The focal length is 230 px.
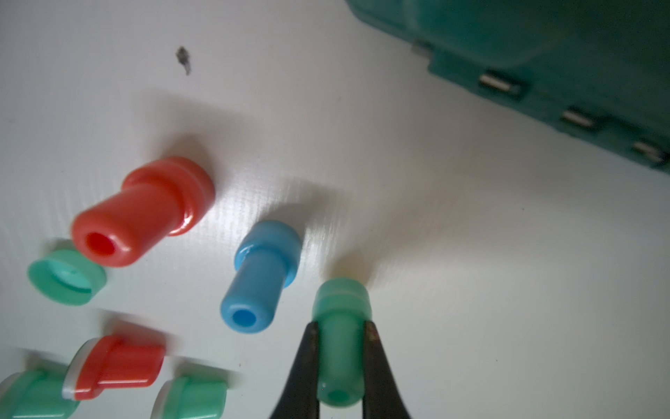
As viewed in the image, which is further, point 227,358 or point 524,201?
point 227,358

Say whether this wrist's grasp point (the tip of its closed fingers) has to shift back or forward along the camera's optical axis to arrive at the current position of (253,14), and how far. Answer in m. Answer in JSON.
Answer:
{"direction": "back", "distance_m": 0.018}

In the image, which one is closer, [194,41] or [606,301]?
[194,41]

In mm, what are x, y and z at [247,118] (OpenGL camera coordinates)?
(-36, 31, -90)

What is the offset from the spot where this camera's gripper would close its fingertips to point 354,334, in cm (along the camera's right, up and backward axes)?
(0.4, 0.7, 0.9)

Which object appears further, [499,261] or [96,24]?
[499,261]

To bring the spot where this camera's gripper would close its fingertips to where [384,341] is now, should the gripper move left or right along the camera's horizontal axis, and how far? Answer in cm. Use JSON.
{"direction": "right", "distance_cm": 2.7}

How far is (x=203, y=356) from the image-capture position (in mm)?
145

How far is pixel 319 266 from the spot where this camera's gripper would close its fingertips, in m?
0.04

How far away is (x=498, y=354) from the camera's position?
15.7cm

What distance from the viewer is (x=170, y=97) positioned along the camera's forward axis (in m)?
0.09

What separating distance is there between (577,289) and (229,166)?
0.649 ft

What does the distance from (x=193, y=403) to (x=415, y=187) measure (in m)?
0.17

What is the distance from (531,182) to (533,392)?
0.558ft

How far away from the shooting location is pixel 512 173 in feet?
0.35

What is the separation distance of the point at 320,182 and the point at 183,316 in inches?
4.26

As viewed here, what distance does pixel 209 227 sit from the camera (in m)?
0.11

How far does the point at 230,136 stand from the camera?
93 mm

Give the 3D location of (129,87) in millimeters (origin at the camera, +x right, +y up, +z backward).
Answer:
(-76, 39, -84)

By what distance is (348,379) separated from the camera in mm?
75

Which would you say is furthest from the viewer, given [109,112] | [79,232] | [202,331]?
[202,331]

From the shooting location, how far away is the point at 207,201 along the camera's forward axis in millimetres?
94

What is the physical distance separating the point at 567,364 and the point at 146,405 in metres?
0.30

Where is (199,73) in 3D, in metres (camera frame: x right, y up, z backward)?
(-0.050, 0.044, -0.083)

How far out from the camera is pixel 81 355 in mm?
118

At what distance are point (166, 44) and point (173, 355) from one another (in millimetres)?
157

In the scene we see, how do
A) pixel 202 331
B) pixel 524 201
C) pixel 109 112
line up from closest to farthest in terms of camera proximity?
pixel 109 112 → pixel 524 201 → pixel 202 331
